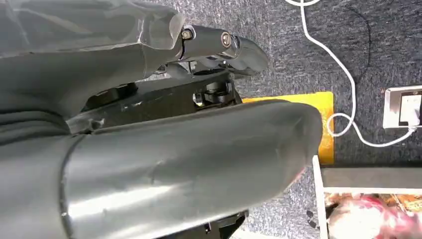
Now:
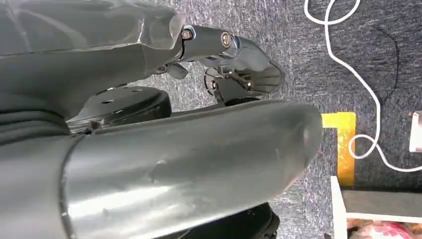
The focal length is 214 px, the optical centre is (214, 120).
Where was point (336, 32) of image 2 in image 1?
[312, 13]
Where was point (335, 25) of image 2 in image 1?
[310, 6]
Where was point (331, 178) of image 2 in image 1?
[312, 157]
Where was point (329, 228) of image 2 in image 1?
[313, 206]
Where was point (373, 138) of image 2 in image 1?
[350, 116]
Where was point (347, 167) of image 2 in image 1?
[327, 145]
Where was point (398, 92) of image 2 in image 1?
[371, 70]
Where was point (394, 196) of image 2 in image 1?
[370, 171]
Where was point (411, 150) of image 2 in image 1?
[384, 126]
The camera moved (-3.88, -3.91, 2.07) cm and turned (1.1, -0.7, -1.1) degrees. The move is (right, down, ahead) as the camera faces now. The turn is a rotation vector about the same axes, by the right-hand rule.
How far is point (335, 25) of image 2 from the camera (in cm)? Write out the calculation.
Same point in image 1: (310, 6)
Lens distortion: small
With the camera's turn undone = (310, 6) rotated by (-1.1, 0.7, 1.1) degrees = (314, 12)
Parallax in x = 314 - 335 = -21 px
Pixels from centre = 314 - 214 = 100 px
Depth = (focal length * move right - pixels from centre * move ahead) / parallax = (214 * (-3.88) - 100 * 2.07) / (-21) = (-830.32 - 207) / (-21) = -1037.32 / (-21) = 49.4 cm
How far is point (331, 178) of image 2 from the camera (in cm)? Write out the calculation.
Same point in image 1: (312, 157)
Lens distortion: small
With the camera's turn undone = (312, 157) rotated by (-1.1, 0.7, 1.1) degrees = (315, 163)
Parallax in x = 315 - 331 = -16 px
Pixels from centre = 315 - 214 = 101 px
Depth = (focal length * move right - pixels from centre * move ahead) / parallax = (214 * (-3.88) - 101 * 2.07) / (-16) = (-830.32 - 209.07) / (-16) = -1039.39 / (-16) = 65.0 cm
